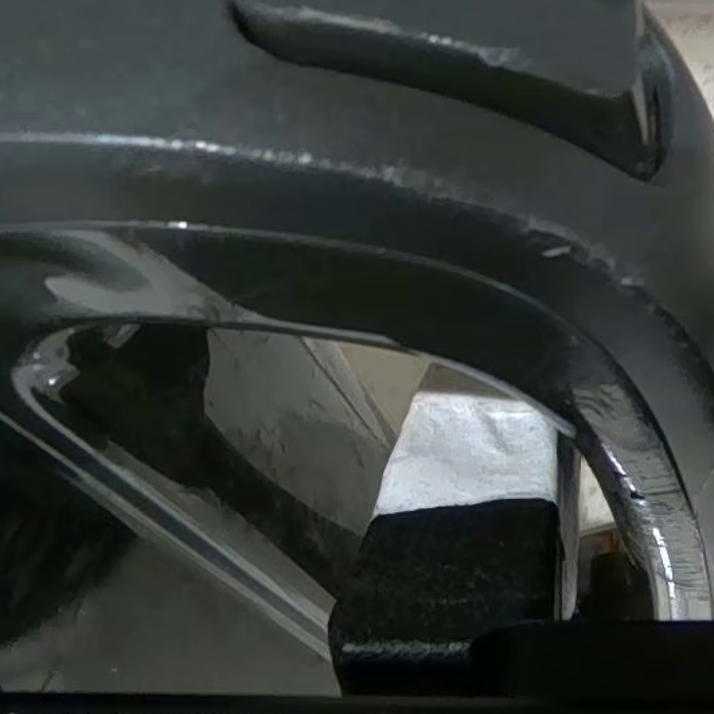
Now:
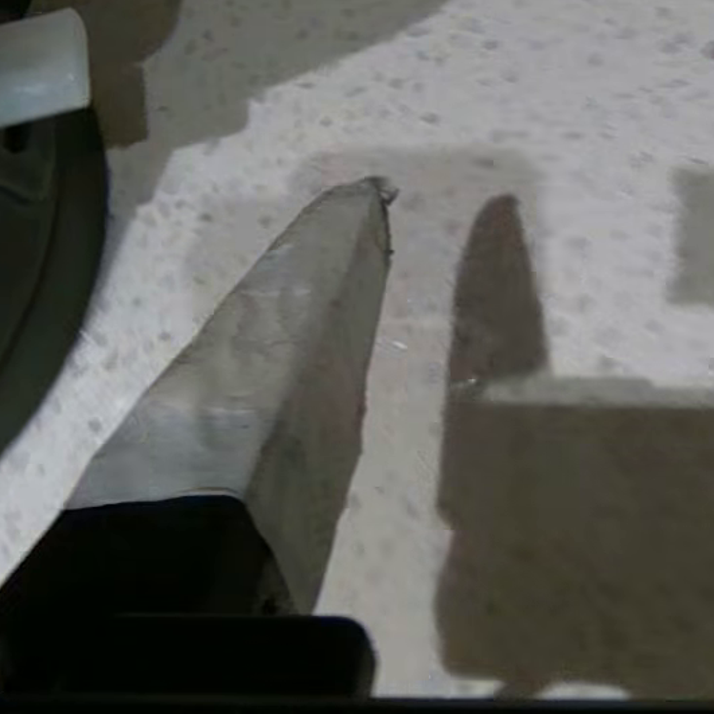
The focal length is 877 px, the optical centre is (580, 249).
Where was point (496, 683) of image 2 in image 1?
out of view
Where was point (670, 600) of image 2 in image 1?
out of view
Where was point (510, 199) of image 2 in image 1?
out of view
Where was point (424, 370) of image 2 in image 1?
out of view
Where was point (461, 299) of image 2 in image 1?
out of view
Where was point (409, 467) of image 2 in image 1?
out of view
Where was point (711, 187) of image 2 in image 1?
out of view
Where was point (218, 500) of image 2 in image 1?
on the gripper
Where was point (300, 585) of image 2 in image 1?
on the gripper
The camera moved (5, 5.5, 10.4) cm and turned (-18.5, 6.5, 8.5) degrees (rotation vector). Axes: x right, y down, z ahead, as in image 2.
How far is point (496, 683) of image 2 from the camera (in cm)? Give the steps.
Same point in image 1: out of view, so can't triangulate
Estimated depth: about 15.4 cm
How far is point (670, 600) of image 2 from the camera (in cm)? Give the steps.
Same point in image 1: out of view, so can't triangulate
Estimated depth: about 15.6 cm
